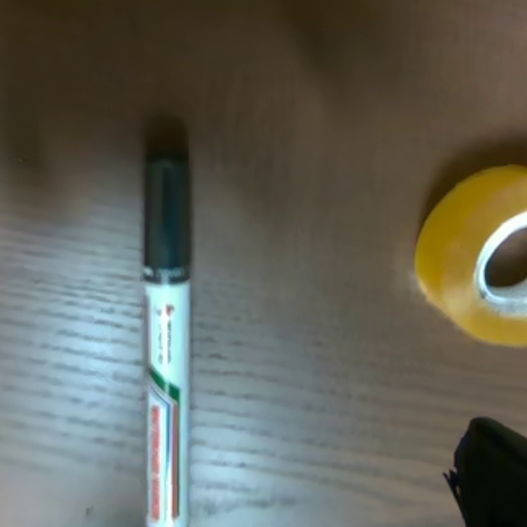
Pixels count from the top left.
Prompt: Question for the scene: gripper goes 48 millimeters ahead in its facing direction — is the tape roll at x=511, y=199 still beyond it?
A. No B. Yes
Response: B. Yes

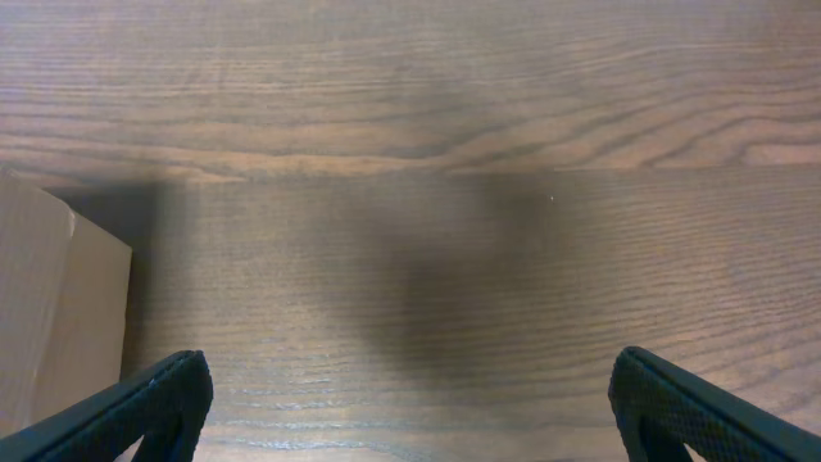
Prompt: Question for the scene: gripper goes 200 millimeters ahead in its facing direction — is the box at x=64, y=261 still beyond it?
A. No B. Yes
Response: A. No

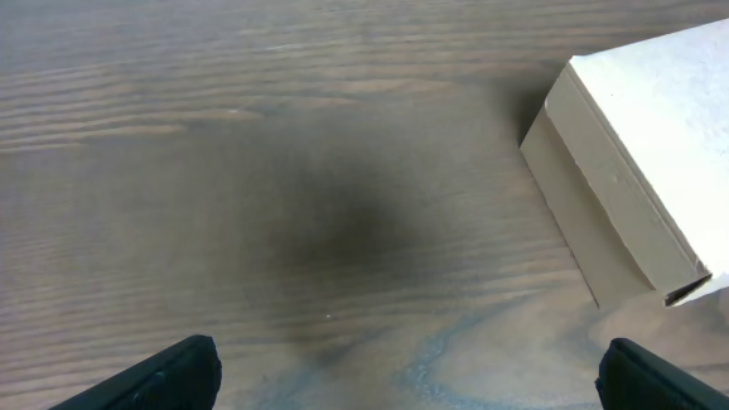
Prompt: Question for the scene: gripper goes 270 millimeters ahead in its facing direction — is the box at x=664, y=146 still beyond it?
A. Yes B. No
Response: B. No

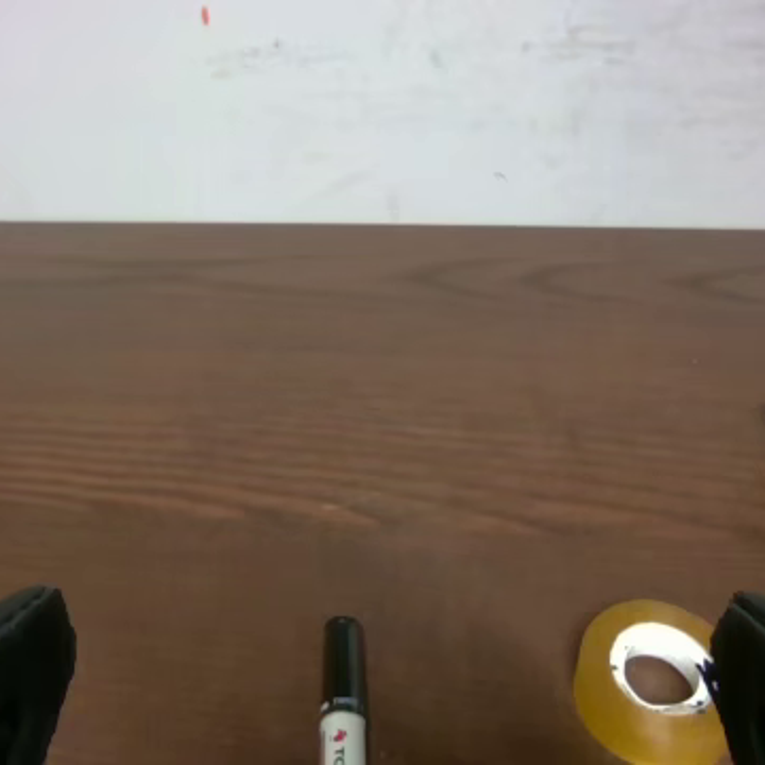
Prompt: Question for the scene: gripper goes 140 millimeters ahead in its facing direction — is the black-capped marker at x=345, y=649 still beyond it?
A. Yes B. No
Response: B. No

